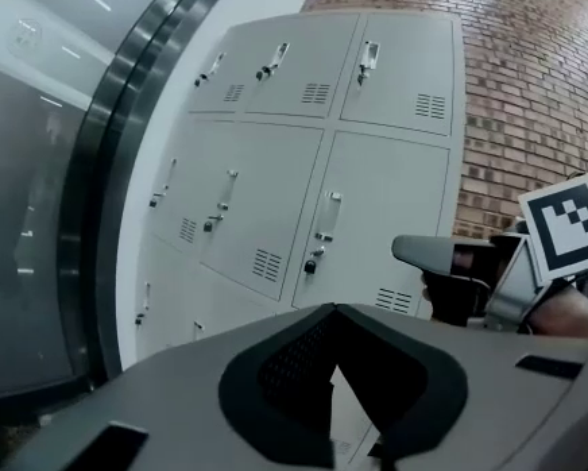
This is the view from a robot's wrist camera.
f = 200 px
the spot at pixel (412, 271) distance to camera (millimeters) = 364
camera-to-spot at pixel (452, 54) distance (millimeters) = 293
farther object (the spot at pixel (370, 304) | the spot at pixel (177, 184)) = spot at pixel (177, 184)
